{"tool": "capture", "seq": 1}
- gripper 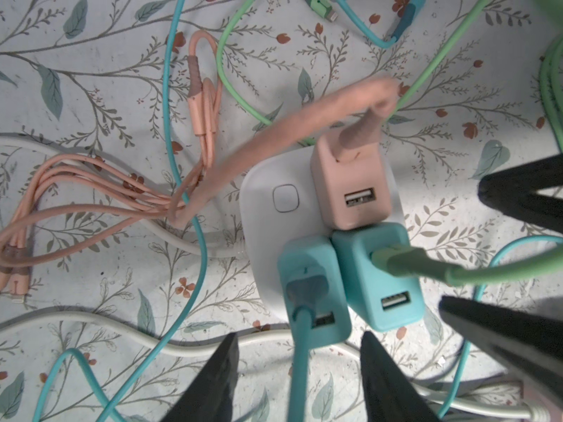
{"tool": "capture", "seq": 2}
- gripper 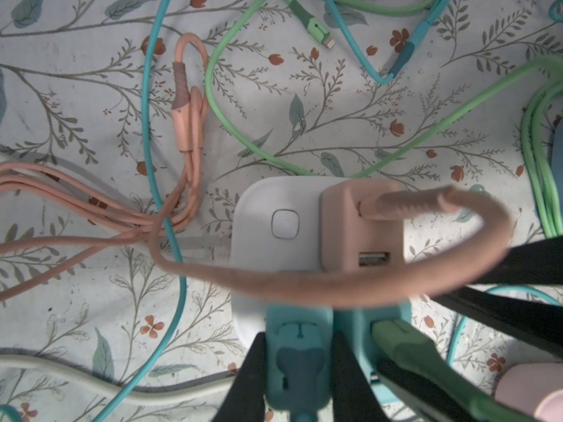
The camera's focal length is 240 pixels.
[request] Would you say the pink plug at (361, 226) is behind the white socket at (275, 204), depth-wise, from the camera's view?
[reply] no
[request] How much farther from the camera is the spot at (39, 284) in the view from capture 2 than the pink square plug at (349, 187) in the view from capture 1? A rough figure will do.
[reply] 0.06 m
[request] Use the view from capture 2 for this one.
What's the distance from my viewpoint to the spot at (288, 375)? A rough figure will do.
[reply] 0.07 m
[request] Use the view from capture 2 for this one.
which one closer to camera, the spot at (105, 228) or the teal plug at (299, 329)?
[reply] the teal plug at (299, 329)
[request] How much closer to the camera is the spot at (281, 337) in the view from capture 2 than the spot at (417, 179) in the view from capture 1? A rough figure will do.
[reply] 0.09 m
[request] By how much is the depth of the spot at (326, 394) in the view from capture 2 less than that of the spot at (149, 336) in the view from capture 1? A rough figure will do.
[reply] 0.11 m
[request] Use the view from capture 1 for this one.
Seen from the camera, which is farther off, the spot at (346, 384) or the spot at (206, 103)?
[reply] the spot at (346, 384)
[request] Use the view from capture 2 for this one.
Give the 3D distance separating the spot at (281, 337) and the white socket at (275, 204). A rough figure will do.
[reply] 0.06 m
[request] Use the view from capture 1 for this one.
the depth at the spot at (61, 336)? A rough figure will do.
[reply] 0.19 m
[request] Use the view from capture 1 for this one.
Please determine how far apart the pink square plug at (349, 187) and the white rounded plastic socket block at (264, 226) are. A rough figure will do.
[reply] 0.07 m
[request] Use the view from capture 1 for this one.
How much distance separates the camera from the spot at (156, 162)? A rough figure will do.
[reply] 0.18 m
